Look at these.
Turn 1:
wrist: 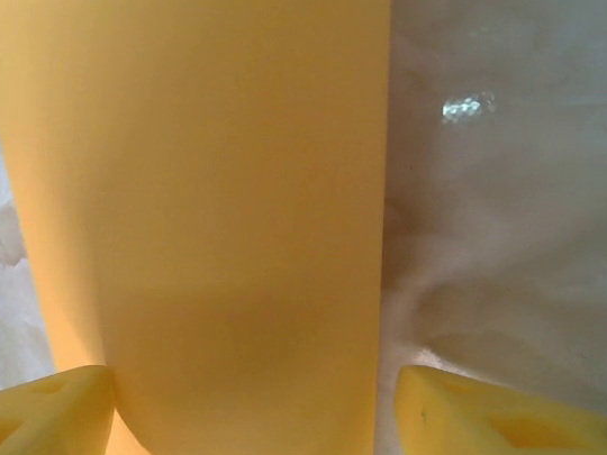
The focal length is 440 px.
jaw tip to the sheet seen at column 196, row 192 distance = 4 cm.
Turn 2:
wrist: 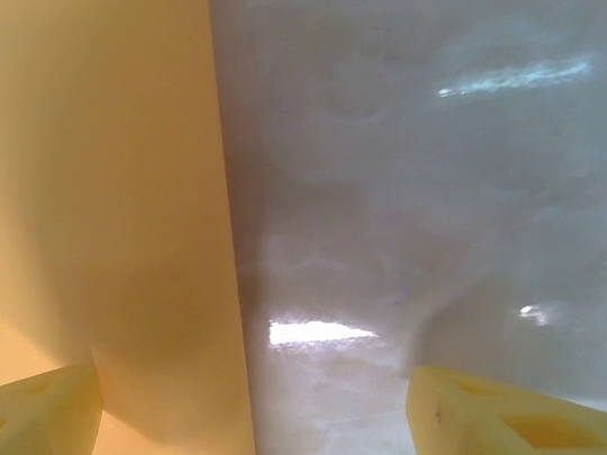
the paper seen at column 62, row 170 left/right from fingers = 4 cm to the left.
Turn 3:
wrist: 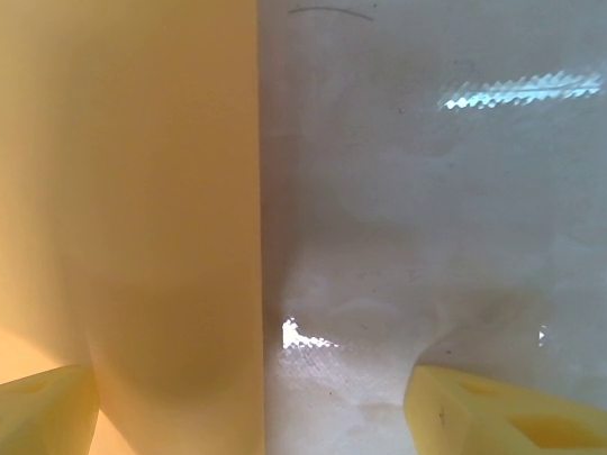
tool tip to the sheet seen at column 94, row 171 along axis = 1 cm.
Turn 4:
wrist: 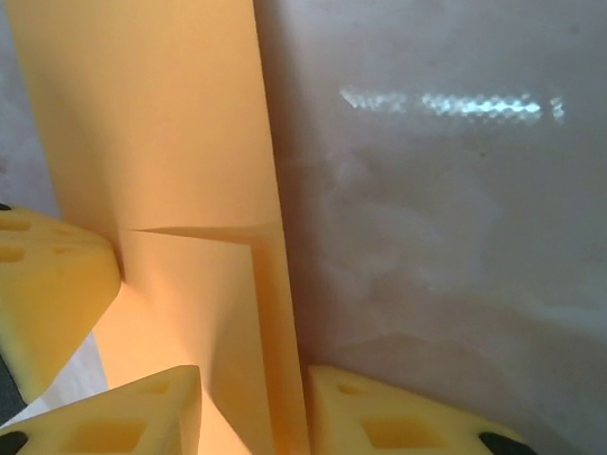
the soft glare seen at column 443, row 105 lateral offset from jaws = 3 cm to the right.
